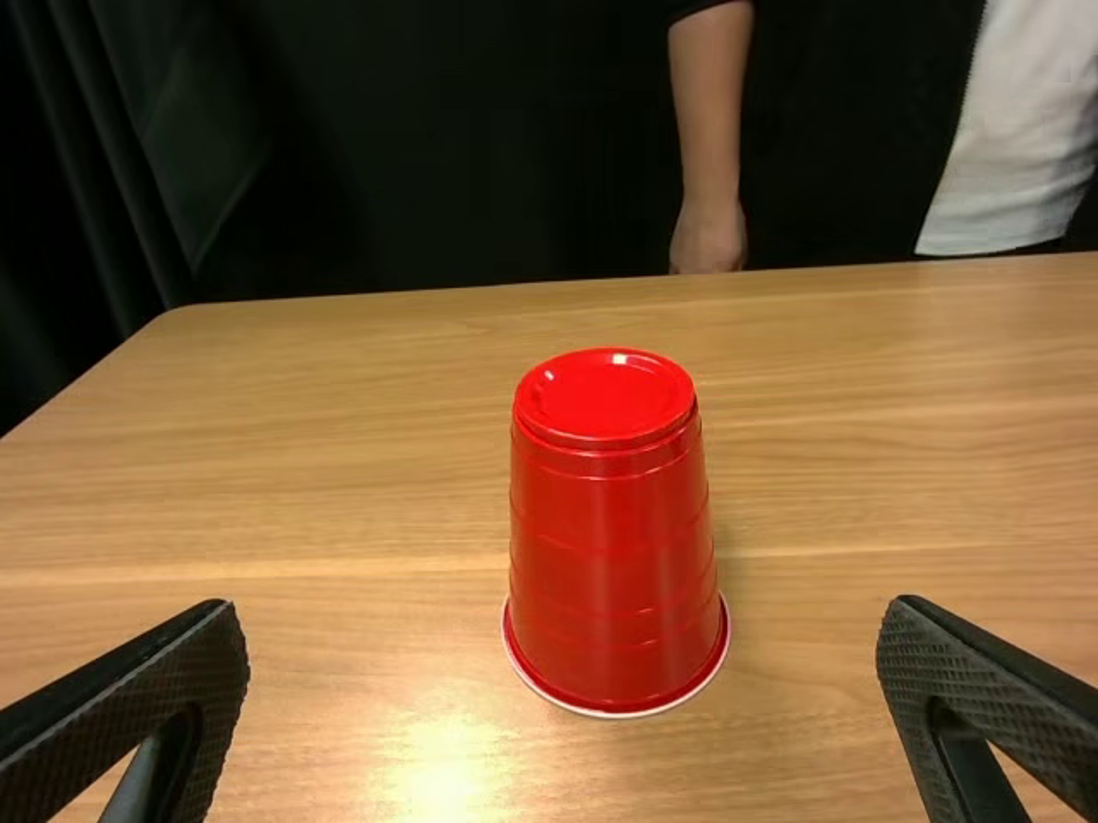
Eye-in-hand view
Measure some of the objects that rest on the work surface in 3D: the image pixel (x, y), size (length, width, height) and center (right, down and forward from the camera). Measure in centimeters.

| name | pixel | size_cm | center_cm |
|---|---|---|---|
| red plastic cup | [615, 607] | [7.1, 7.0, 11.2] | [2.3, 4.9, 24.4] |

